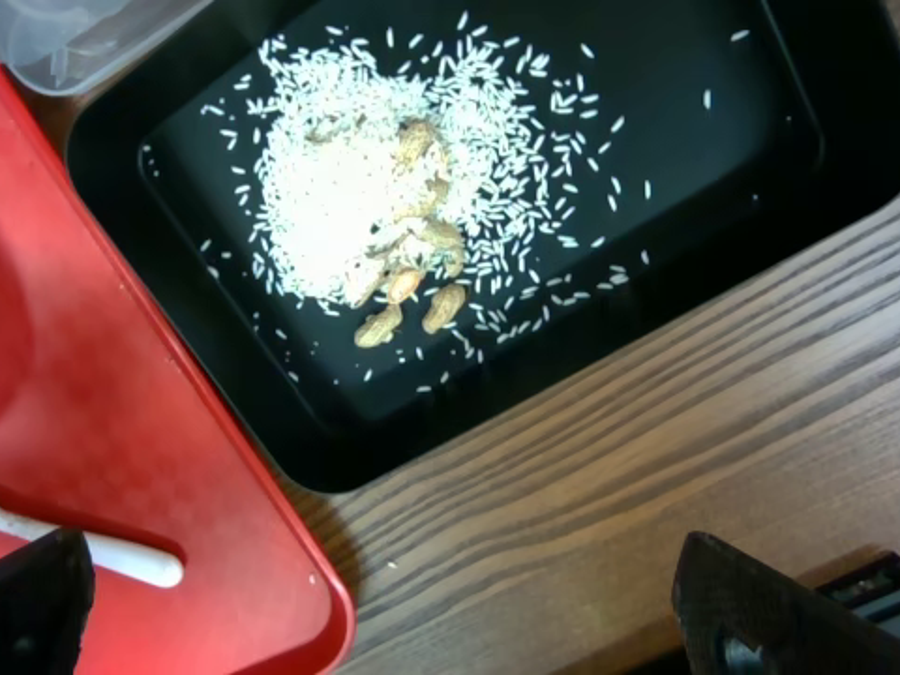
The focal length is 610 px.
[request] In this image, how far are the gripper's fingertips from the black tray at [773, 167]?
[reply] 244mm
